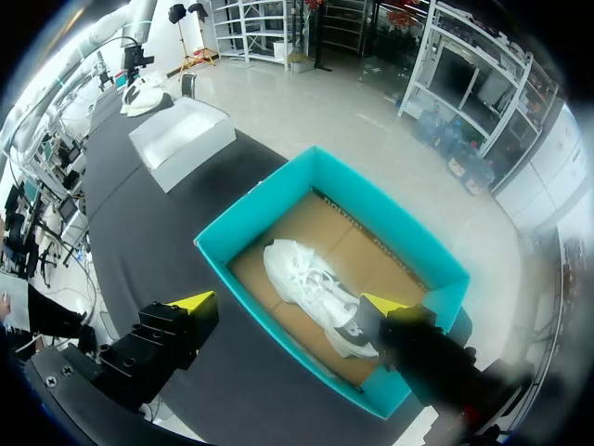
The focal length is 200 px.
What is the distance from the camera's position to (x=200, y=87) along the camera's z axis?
97.45 inches

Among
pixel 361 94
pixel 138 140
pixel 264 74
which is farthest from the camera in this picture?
pixel 264 74

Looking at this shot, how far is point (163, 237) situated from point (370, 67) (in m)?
4.325

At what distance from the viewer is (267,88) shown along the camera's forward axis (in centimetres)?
224.4

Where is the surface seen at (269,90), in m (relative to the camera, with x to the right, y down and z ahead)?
(-0.286, -1.841, 2.214)

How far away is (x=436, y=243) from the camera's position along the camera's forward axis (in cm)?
26.9

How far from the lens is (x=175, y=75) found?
115.04 inches

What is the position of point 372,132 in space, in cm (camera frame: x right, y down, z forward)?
(87.2, -98.8, 178.7)

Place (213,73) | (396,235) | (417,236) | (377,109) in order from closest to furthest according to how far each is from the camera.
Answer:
(417,236)
(396,235)
(377,109)
(213,73)

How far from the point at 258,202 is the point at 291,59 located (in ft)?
10.948

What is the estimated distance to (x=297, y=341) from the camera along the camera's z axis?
338mm

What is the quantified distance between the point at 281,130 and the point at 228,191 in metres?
1.541

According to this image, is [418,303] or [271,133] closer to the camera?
[418,303]

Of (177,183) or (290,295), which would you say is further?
(177,183)

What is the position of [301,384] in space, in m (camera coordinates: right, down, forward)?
(0.021, 0.319, 0.299)

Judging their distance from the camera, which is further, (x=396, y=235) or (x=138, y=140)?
(x=138, y=140)

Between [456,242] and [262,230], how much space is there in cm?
170.1

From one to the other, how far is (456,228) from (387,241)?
5.159 feet

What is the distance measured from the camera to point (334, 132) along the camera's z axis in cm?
177.0

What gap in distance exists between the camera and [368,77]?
2.494 meters

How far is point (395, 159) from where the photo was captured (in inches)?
63.76

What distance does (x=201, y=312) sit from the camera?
85mm

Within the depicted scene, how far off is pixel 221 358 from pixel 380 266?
0.400 m
